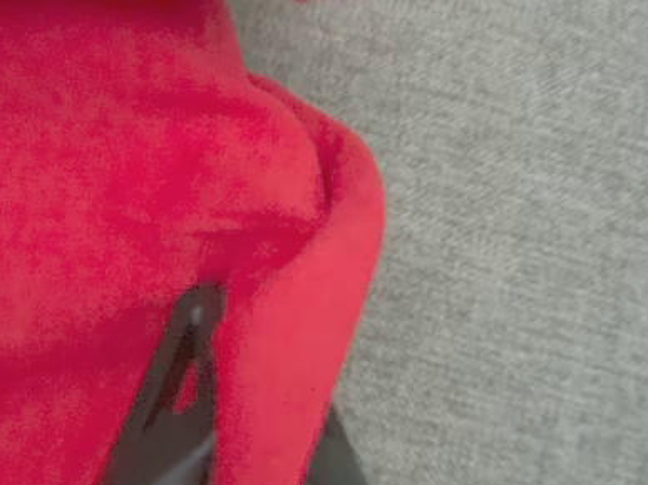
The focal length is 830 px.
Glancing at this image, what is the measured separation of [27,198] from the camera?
0.098 metres

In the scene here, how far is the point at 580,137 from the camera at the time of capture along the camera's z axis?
132mm

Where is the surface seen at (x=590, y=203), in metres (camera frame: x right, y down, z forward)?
(0.039, -0.006, 0.129)

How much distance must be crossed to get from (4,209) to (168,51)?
0.094 ft

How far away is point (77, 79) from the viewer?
0.100m

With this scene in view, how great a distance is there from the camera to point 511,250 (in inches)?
4.87

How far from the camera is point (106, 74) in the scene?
0.101m

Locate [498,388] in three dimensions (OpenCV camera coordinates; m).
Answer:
(0.023, 0.020, 0.117)

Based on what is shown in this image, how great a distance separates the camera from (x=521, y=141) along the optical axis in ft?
0.425

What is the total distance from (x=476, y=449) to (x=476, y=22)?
65 millimetres

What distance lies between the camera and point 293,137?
102mm

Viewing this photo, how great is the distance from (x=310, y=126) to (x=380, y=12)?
0.032 m

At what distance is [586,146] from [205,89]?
0.202 ft

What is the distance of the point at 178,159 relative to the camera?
0.101m

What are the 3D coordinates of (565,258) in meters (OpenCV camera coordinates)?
(0.034, 0.002, 0.125)

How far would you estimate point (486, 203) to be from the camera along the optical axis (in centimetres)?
12.5

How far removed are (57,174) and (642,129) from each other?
0.089 meters
